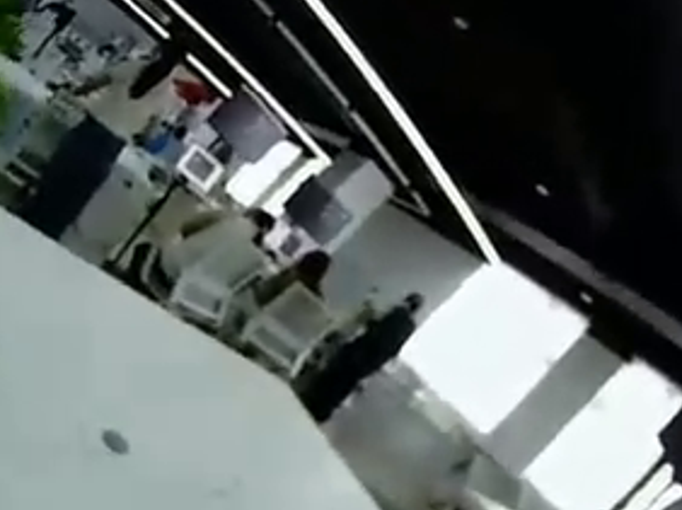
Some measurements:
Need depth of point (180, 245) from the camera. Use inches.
110.8 in
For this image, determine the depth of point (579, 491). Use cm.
403.2 cm
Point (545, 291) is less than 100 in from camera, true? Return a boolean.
false
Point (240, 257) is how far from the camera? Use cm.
291.6 cm
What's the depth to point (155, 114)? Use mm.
2587 mm
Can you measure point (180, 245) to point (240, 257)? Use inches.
14.1 in
